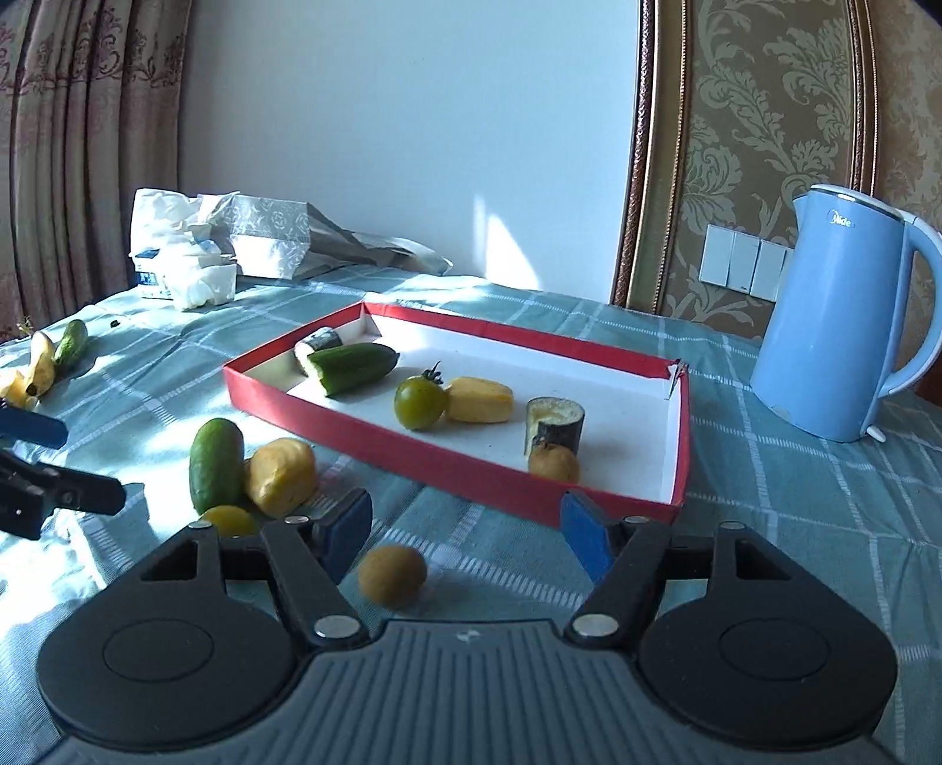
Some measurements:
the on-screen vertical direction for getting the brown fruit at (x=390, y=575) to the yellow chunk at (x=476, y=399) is up
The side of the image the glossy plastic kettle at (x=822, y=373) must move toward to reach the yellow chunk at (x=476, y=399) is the left.
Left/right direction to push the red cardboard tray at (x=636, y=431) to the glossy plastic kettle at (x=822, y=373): right.
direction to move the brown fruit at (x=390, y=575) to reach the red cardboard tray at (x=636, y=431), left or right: right
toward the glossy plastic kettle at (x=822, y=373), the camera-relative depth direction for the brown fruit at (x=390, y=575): farther
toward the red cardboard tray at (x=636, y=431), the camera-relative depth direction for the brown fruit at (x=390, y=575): farther
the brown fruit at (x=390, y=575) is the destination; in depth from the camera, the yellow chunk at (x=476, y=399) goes closer
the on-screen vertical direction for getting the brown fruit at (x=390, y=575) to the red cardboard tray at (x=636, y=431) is up
